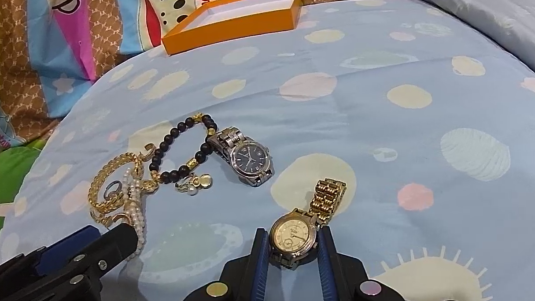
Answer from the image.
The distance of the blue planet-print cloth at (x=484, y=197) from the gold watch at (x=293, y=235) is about eleven centimetres.
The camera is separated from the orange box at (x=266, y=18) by thirty-two centimetres.
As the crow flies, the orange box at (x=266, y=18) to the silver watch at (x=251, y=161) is twenty-six centimetres.
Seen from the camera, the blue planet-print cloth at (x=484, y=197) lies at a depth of twelve centimetres.
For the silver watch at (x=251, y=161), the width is two centimetres.
